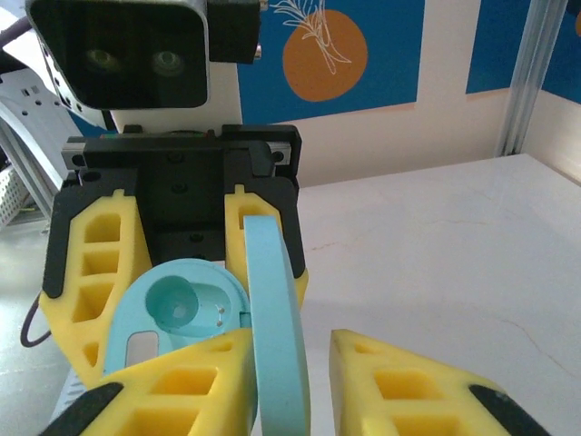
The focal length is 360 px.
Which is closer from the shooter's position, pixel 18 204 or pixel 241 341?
pixel 241 341

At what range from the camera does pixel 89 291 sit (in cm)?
10.8

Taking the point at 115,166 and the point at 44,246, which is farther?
the point at 44,246

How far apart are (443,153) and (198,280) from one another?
82.6cm

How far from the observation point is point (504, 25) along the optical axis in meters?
0.68

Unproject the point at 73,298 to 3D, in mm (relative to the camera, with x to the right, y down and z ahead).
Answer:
(-64, 24, 105)

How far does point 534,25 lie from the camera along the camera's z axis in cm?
67.1

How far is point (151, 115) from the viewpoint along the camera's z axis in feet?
0.47

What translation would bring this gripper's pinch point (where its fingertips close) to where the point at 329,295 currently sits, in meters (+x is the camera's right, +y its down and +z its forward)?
(0.057, 0.077, 0.409)

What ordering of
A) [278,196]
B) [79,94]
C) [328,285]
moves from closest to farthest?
[79,94] → [278,196] → [328,285]

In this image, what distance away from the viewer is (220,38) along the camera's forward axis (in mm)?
111

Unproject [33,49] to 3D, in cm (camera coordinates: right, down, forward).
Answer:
(-18.4, -12.1, 25.5)

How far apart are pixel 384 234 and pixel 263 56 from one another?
0.39m

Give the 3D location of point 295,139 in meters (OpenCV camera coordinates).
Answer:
(0.003, -0.034, 0.158)

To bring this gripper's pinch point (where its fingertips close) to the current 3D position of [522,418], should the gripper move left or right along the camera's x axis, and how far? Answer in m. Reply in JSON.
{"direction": "right", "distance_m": 0.034}

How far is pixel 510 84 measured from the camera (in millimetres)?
745

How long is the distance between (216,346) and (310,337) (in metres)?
0.39

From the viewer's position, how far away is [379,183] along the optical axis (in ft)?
2.40

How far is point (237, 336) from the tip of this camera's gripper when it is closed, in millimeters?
18

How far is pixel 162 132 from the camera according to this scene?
0.490 feet

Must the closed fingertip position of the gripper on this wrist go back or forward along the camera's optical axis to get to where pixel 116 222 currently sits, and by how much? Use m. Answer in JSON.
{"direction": "forward", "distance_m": 0.027}

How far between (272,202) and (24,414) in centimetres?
47.4

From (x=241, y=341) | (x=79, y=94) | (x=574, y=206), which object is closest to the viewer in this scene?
(x=241, y=341)

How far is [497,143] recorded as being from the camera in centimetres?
81.9

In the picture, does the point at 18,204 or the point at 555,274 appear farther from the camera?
the point at 18,204

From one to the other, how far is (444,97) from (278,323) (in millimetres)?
789

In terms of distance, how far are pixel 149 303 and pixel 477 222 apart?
2.015ft
